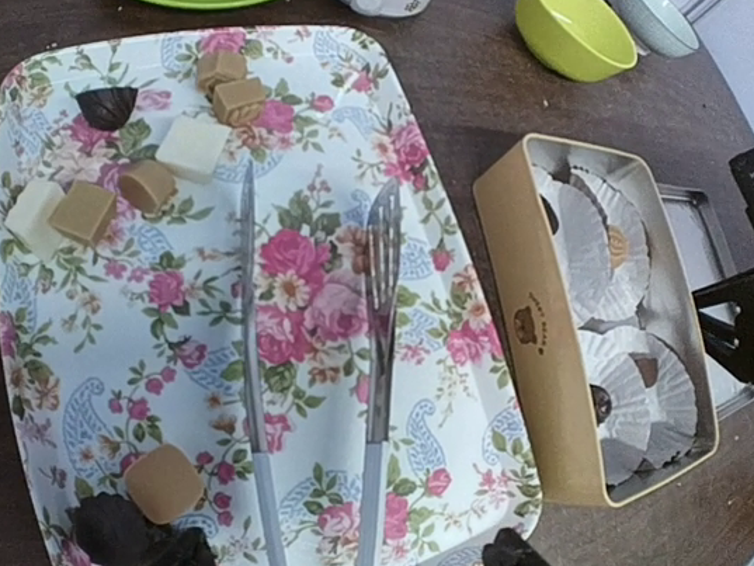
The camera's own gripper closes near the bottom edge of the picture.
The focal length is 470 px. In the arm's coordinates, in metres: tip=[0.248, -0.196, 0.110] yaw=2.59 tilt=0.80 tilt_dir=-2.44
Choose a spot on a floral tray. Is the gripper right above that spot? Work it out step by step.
Floral tray: at (118, 334)
Going straight down, the gripper lands at: (284, 513)
Gap right in the picture ≈ -0.070 m
Gap up in the picture ≈ 0.066 m
Picture right, in the arm's axes = (cos(yaw), sin(yaw)) = (cos(2.59), sin(2.59)) = (-0.852, 0.524)
Picture up, in the arm's axes = (-sin(yaw), cos(yaw)) = (-0.524, -0.852)
Move = gap right × picture right + gap up × picture up = -0.070 × (-0.852, 0.524) + 0.066 × (-0.524, -0.852) = (0.025, -0.093) m
Goal = tip + move = (0.248, -0.196) + (0.025, -0.093) = (0.273, -0.289) m
Length of the move = √(0.025² + (-0.093)²) = 0.096 m
Lined up (within 0.02 m)? 0.096 ≥ 0.02, so no
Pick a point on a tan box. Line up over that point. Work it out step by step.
Tan box: at (544, 344)
Going straight down, the gripper lands at: (284, 513)
Gap right in the picture ≈ 0.121 m
Gap up in the picture ≈ 0.073 m
Picture right, in the arm's axes = (cos(yaw), sin(yaw)) = (cos(2.59), sin(2.59)) = (-0.852, 0.524)
Picture up, in the arm's axes = (-sin(yaw), cos(yaw)) = (-0.524, -0.852)
Move = gap right × picture right + gap up × picture up = 0.121 × (-0.852, 0.524) + 0.073 × (-0.524, -0.852) = (-0.141, 0.001) m
Goal = tip + move = (0.248, -0.196) + (-0.141, 0.001) = (0.107, -0.195) m
Length of the move = √((-0.141)² + 0.001²) = 0.141 m
Lined up before moving (within 0.02 m)? 0.141 ≥ 0.02, so no
